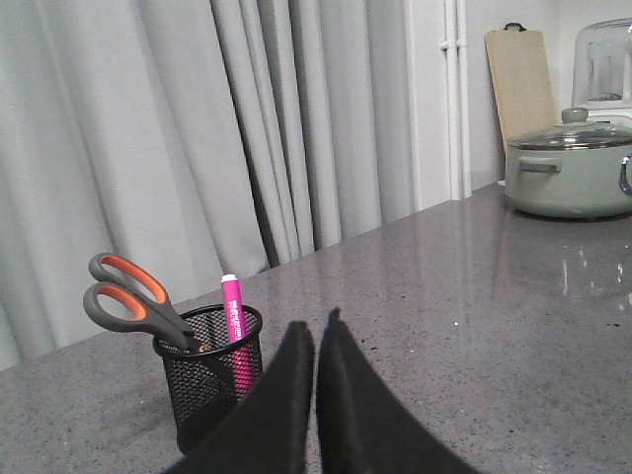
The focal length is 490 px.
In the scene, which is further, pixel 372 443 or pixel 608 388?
pixel 608 388

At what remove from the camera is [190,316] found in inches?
17.01

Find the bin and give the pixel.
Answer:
[202,379]

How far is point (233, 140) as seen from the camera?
758mm

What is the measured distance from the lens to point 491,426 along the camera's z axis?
15.28 inches

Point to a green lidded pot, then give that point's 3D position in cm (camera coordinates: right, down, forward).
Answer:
(573, 173), at (45.0, -7.7, 86.1)

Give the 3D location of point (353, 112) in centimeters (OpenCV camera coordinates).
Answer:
(7.0, -20.3, 93.8)

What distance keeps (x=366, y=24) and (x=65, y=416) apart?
801mm

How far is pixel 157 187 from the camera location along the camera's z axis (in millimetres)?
658

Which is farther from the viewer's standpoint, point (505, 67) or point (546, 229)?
point (505, 67)

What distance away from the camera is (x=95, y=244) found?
24.89 inches

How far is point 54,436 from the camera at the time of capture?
43.7 cm

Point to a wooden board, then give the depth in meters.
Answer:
[518, 83], 1.289 meters

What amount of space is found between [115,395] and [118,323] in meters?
0.177

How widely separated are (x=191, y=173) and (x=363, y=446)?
66.5 cm

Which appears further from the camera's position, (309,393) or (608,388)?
(608,388)

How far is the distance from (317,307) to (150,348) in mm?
208

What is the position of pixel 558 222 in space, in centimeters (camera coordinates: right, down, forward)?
(42.8, 0.9, 86.8)

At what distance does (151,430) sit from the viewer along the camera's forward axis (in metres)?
0.431

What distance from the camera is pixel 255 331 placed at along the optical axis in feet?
1.278
